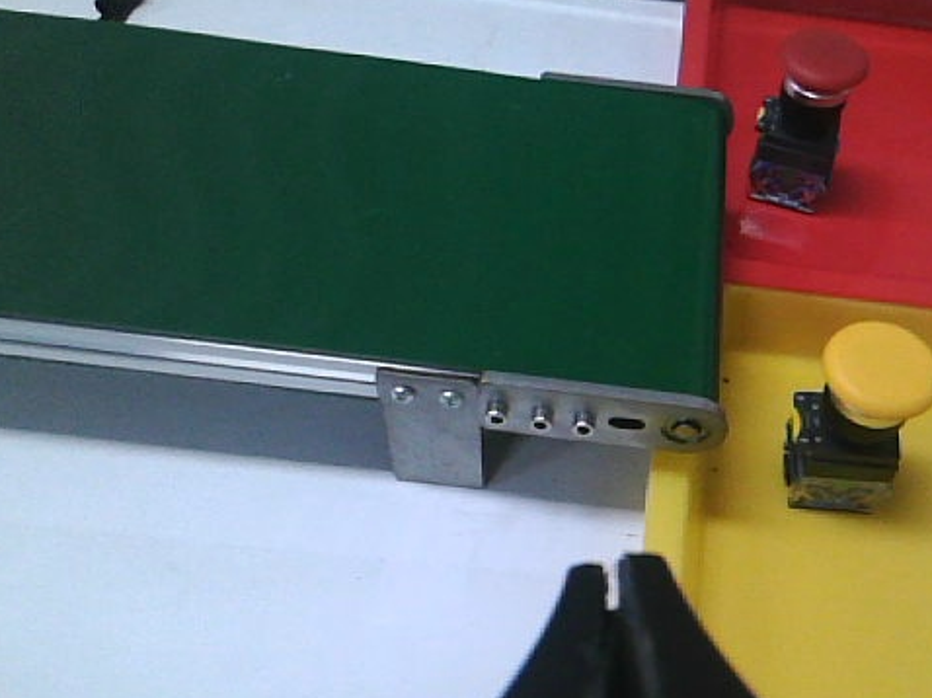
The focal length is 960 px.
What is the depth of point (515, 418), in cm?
31.5
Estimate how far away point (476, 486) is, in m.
0.360
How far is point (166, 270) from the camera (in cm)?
32.0
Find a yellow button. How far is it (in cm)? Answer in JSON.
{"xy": [880, 367], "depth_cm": 31.0}
